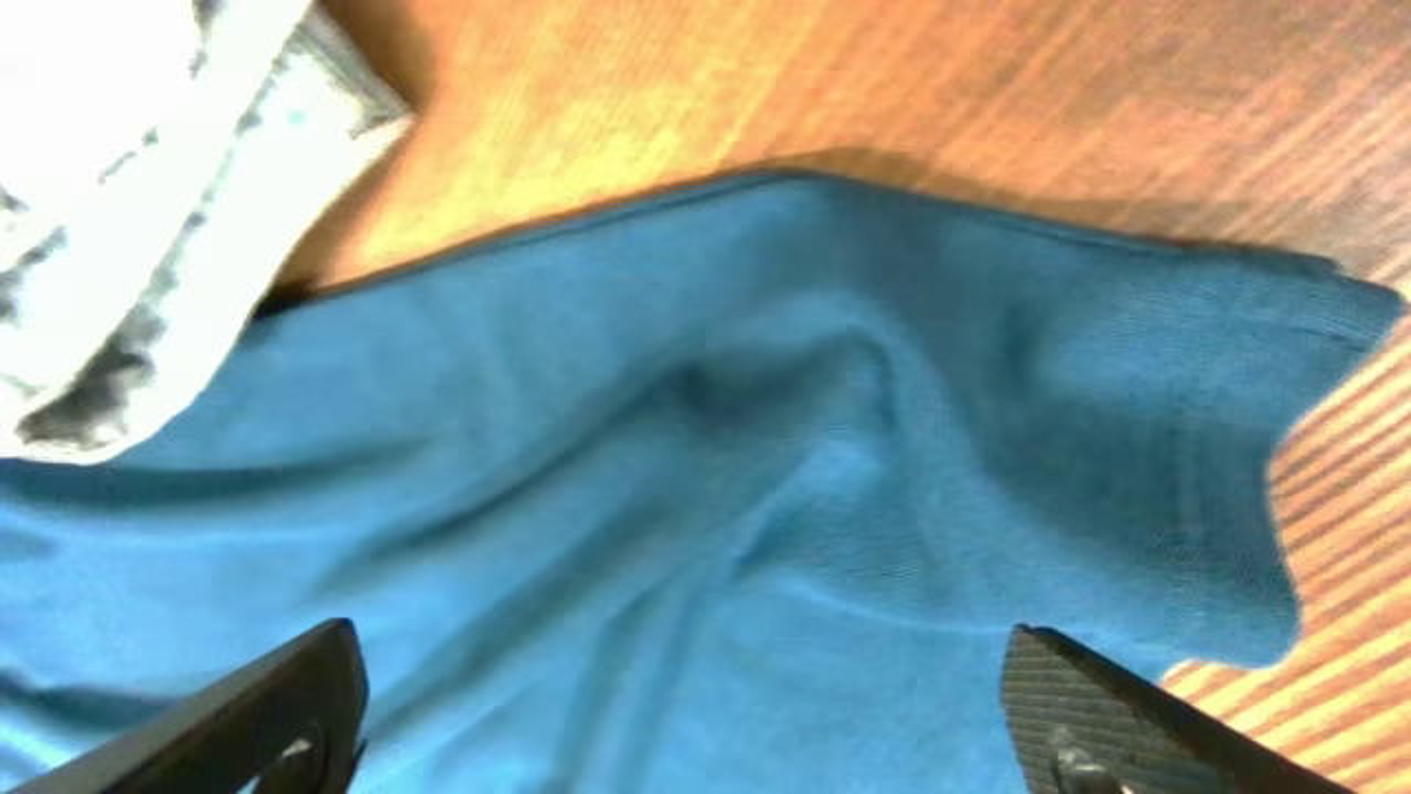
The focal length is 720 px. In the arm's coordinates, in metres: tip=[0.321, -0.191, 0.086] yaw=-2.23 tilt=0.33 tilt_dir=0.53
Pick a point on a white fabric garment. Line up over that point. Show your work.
White fabric garment: at (203, 113)
Spot straight below the gripper: (817, 421)
Gap right in the image ≈ -0.147 m
Gap up in the image ≈ 0.074 m
Image right, in the arm's axes = (cos(yaw), sin(yaw)) = (cos(-2.23), sin(-2.23)) = (-0.612, -0.790)
Image up, in the arm's axes = (-sin(yaw), cos(yaw)) = (0.790, -0.612)
Move = gap right · image right + gap up · image up = -0.147 · (-0.612, -0.790) + 0.074 · (0.790, -0.612) = (0.148, 0.071) m
Target = tip + move = (0.321, -0.191) + (0.148, 0.071) = (0.469, -0.120) m
Distance to move = √(0.148² + 0.071²) = 0.164 m
Lined up before the move (within 0.02 m)? 0.164 ≥ 0.02, so no
